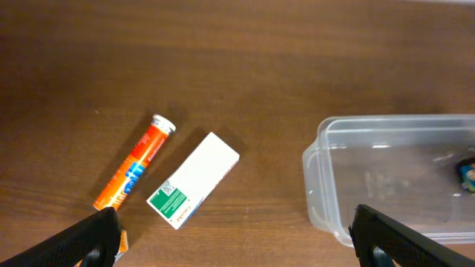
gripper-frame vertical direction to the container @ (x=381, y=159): down
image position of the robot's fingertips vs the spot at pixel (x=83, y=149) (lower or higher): lower
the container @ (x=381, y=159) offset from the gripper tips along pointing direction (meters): 0.233
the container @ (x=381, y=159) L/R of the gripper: right
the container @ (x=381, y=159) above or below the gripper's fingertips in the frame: above
